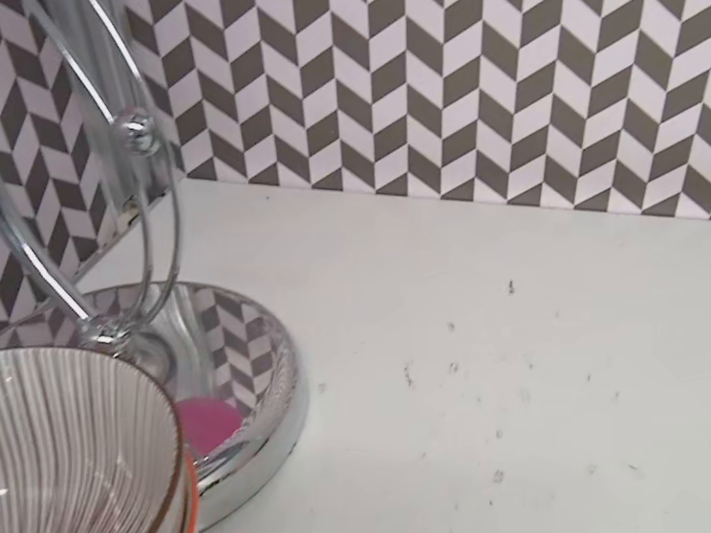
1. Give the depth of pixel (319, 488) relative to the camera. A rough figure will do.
31 centimetres.
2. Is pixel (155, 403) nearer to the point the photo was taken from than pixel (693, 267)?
Yes.
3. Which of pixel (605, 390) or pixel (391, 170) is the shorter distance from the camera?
Pixel (605, 390).
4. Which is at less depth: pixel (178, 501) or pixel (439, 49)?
Pixel (178, 501).
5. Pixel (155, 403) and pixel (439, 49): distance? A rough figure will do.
37 centimetres.
